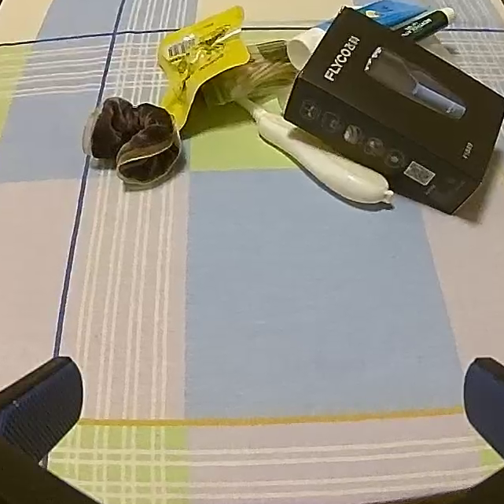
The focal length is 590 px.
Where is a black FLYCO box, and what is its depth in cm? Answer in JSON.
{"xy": [372, 93], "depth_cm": 33.5}
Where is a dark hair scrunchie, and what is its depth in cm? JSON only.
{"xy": [136, 138], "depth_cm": 35.3}
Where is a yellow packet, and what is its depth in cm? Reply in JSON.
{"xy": [210, 46], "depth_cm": 41.1}
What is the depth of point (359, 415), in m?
0.280
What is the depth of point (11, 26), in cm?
49.0
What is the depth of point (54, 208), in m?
0.361
